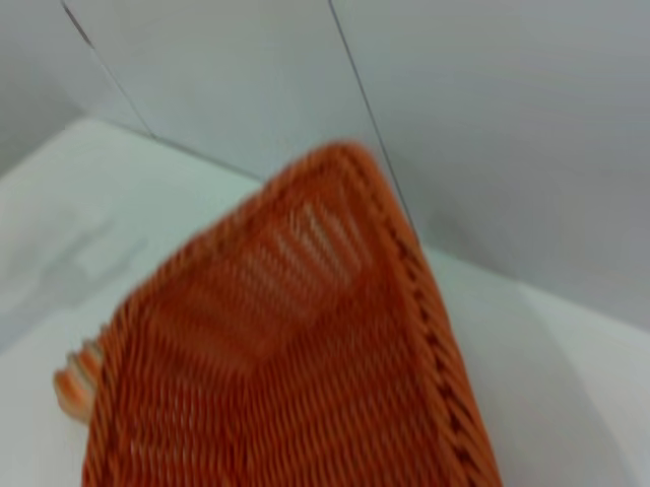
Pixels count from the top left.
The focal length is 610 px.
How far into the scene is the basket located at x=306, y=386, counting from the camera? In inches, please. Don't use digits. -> fifteen inches
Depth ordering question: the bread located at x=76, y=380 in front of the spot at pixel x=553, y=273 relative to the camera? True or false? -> false
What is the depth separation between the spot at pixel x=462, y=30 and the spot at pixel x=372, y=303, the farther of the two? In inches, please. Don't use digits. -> four inches
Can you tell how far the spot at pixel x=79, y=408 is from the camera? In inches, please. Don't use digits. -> seventeen inches
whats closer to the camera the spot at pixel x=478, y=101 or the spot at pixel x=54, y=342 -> the spot at pixel x=478, y=101
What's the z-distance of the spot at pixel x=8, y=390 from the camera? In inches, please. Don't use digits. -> twenty inches
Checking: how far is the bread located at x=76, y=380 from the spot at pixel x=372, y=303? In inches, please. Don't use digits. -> eight inches
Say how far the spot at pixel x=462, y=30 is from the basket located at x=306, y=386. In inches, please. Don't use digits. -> nine inches
